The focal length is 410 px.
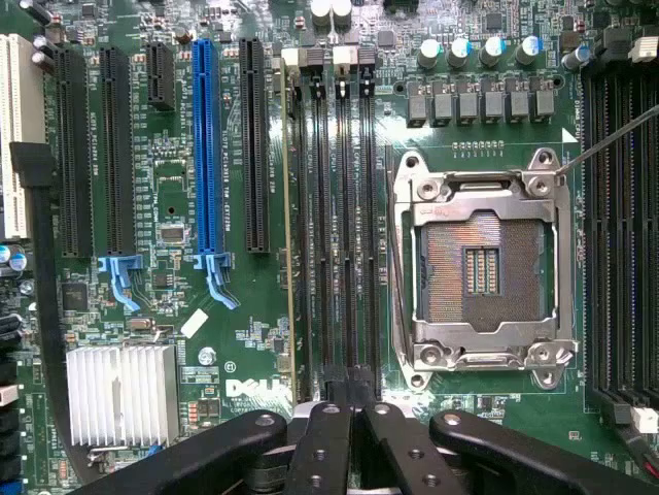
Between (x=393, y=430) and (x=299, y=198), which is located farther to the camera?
(x=299, y=198)

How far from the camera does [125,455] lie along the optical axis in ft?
0.60

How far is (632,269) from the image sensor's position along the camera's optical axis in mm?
170

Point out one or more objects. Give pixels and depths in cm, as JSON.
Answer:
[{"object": "empty CPU socket", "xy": [484, 268], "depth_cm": 17.4}, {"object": "motherboard", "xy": [257, 341], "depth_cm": 18.0}]

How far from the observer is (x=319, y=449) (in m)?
0.09

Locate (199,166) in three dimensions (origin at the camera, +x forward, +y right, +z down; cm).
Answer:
(17.2, -5.5, -3.6)

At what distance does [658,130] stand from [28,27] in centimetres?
28.2

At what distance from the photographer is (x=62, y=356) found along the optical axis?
184 millimetres

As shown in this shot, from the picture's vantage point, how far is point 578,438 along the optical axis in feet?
0.57

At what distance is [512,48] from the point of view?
0.17 m

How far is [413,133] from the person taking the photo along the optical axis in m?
0.17

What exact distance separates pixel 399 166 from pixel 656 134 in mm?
109

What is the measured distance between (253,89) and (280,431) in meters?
0.14

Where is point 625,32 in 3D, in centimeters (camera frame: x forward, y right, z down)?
(16.5, 12.2, -9.1)

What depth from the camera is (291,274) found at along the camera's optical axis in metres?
0.16

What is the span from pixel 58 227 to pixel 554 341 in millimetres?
226

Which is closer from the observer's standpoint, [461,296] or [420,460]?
[420,460]
